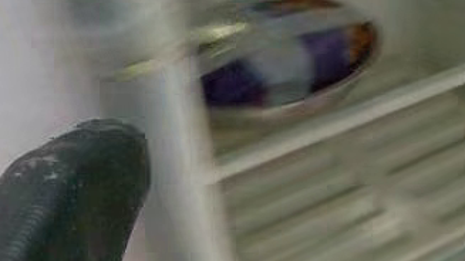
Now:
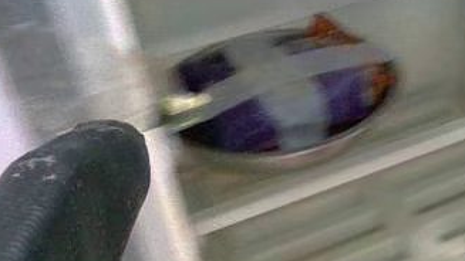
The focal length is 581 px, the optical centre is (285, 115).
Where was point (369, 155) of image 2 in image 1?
[353, 109]
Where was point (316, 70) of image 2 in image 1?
[300, 30]
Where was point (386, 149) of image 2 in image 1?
[368, 103]
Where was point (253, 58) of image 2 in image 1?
[239, 21]
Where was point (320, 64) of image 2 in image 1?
[303, 25]
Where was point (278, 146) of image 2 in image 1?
[266, 102]
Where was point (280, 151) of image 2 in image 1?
[268, 106]
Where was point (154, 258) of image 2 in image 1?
[177, 192]
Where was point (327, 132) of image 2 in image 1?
[312, 88]
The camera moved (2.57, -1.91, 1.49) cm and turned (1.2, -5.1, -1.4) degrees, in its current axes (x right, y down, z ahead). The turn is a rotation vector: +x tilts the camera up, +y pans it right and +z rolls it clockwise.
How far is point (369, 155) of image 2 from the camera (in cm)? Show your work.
Same point in image 1: (353, 109)
Lens distortion: small
Corrected for the turn = (353, 109) rotated by (-1.2, 5.1, 1.4) degrees = (406, 124)
Disparity in x = 406 - 369 = 37 px
Pixels from centre = 406 - 285 = 121 px
Depth = (focal length · move right - pixels from centre · move ahead) / disparity = (581 · 2.57 - 121 · 1.49) / 37 = (1493.17 - 180.29) / 37 = 1312.88 / 37 = 35.5 cm
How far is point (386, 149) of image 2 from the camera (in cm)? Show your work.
Same point in image 1: (368, 103)
Lens distortion: small
Corrected for the turn = (368, 103) rotated by (-1.2, 5.1, 1.4) degrees = (422, 118)
Disparity in x = 422 - 386 = 36 px
Pixels from centre = 422 - 285 = 137 px
Depth = (focal length · move right - pixels from centre · move ahead) / disparity = (581 · 2.57 - 137 · 1.49) / 36 = (1493.17 - 204.13) / 36 = 1289.04 / 36 = 35.8 cm
